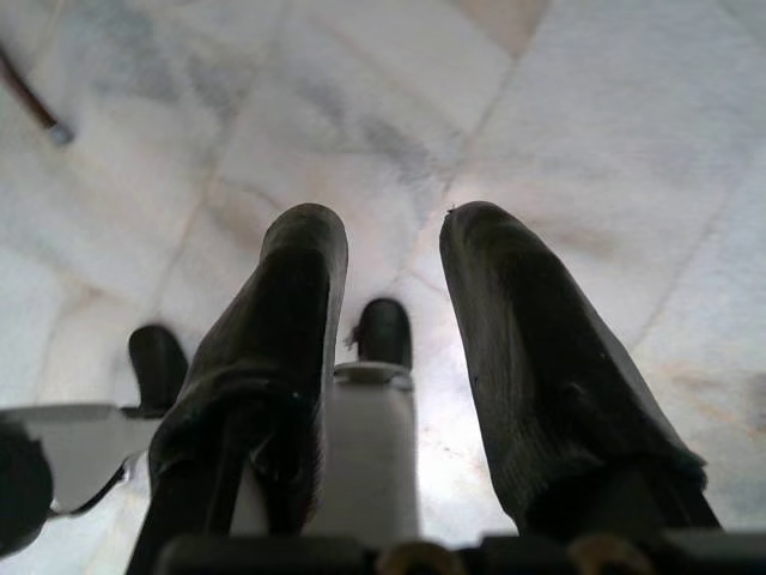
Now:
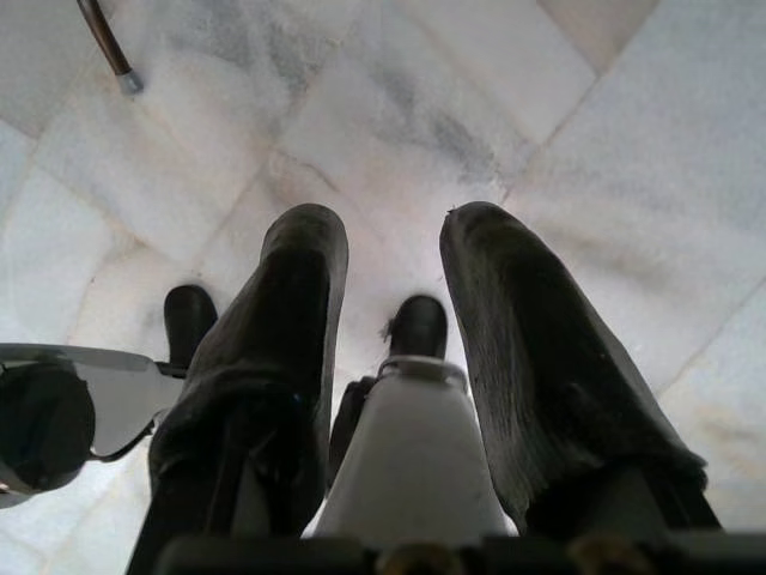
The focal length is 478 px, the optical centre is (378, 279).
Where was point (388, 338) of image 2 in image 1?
[353, 346]
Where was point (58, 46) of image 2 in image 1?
out of view
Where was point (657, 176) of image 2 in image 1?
[588, 148]
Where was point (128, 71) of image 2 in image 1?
[54, 123]
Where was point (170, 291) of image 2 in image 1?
[132, 334]
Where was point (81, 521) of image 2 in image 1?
out of view
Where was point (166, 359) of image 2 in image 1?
[137, 402]
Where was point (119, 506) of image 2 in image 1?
[113, 558]
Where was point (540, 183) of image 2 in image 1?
[477, 172]
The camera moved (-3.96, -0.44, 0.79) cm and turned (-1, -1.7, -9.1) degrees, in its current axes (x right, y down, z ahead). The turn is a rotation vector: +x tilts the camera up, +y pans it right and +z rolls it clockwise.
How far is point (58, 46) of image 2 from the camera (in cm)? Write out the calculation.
Match in image 1: out of view, so can't triangulate
Estimated depth ≈ 65.9 cm
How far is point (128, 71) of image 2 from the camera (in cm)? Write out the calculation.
Match in image 1: (54, 123)
Lens distortion: small
With the camera's turn undone = (54, 123) rotated by (1, 1.7, 9.1) degrees = (101, 69)
Disparity in x = 101 − 128 = -27 px
Pixels from centre = 101 − 378 = -277 px
Depth = (focal length × move right − pixels from centre × move ahead) ÷ disparity = (478 × (-3.96) − (-277) × 0.79) ÷ (-27) = (-1892.88 − (-218.83)) ÷ (-27) = -1674.05 ÷ (-27) = 62.0 cm
